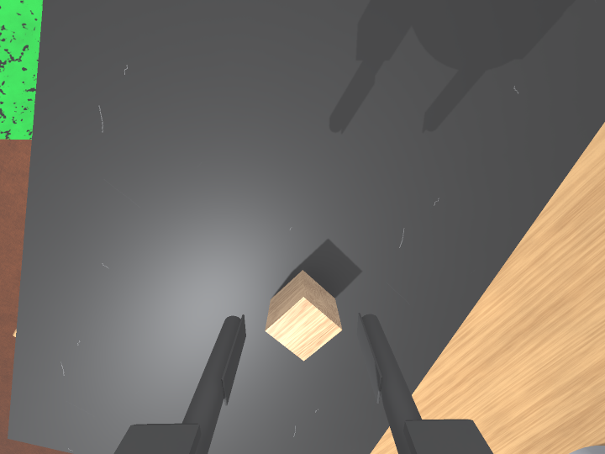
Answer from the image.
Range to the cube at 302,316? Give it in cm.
About 20 centimetres
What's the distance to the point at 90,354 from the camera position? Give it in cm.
About 26 centimetres
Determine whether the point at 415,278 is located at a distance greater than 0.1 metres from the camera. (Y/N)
Y
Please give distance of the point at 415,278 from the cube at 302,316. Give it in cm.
About 11 centimetres
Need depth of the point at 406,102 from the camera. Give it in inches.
About 8 inches
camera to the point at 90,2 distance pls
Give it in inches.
About 7 inches
